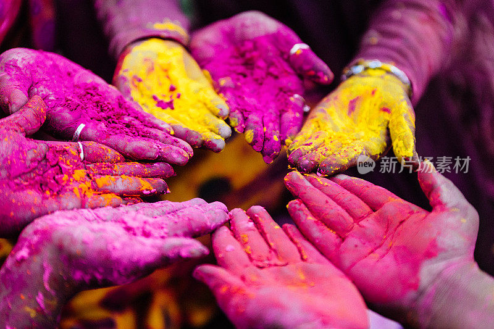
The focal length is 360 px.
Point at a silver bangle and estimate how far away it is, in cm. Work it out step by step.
Pixel: (377, 65)
Opposite edges: (344, 68), (409, 79)
Size in pixels = √((409 - 344)² + (79 - 68)²) = 66 px
Real size ≈ 6.2 cm
Depth = focal length × real size / size in pixels = 360 × 6.2 / 66 = 33.8 cm
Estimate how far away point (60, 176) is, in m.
0.215
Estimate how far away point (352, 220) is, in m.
0.225
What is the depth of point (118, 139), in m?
0.239
